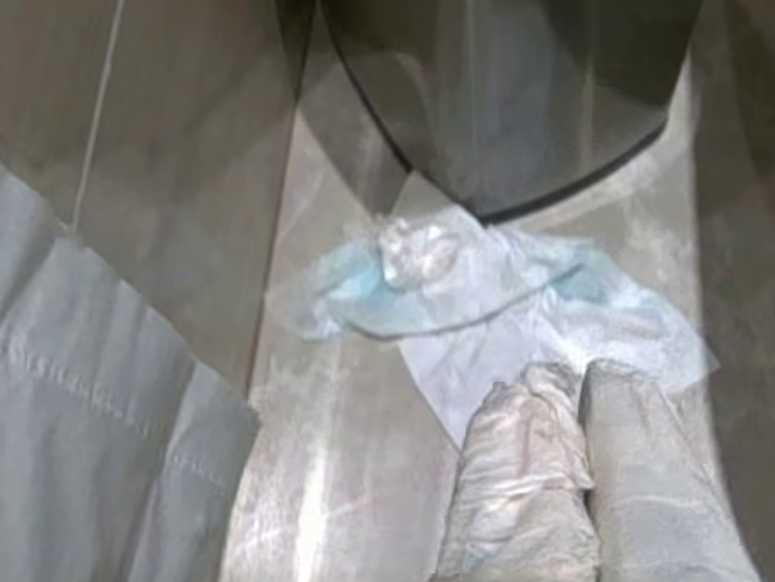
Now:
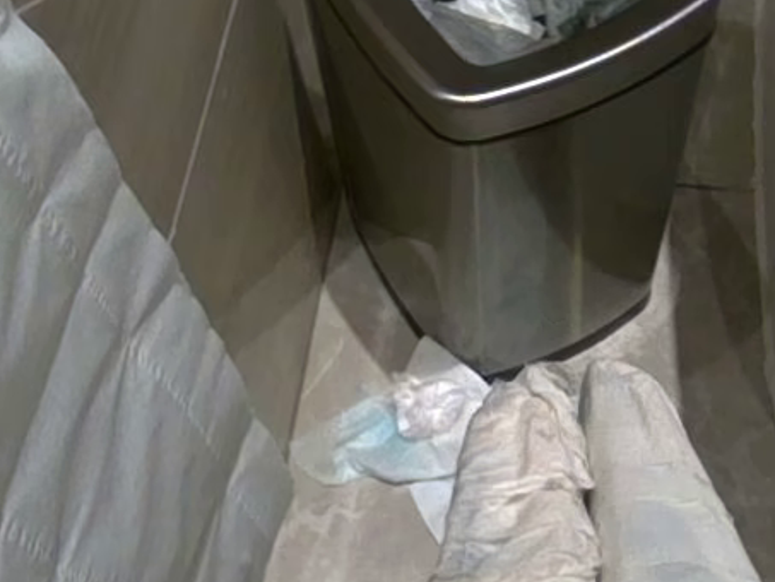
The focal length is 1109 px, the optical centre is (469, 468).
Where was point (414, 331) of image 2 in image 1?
[401, 163]
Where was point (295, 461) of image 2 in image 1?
[270, 315]
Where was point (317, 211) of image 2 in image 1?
[287, 19]
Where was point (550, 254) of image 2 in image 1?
[556, 76]
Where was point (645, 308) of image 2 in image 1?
[662, 137]
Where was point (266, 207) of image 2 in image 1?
[223, 25]
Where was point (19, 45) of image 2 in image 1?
out of view
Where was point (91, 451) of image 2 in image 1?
out of view
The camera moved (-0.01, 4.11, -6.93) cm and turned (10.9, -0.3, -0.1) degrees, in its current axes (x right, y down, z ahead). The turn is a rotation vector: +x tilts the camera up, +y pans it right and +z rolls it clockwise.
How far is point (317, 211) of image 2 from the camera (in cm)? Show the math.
In image 1: (287, 19)
Lens distortion: small
With the camera's turn undone = (287, 19) rotated by (-10.9, 0.3, 0.1) degrees = (303, 250)
Parallax in y = 250 - 211 = 39 px
Pixels from centre = 250 - 468 = -218 px
Depth = (focal length × move down - pixels from centre × move ahead) / parallax = (1109 × 4.11 - (-218) × (-6.93)) / 39 = (4557.99 - 1510.74) / 39 = 3047.25 / 39 = 78.1 cm
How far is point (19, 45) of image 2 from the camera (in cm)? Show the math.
In image 1: out of view, so can't triangulate
Estimated depth ≈ 18.7 cm
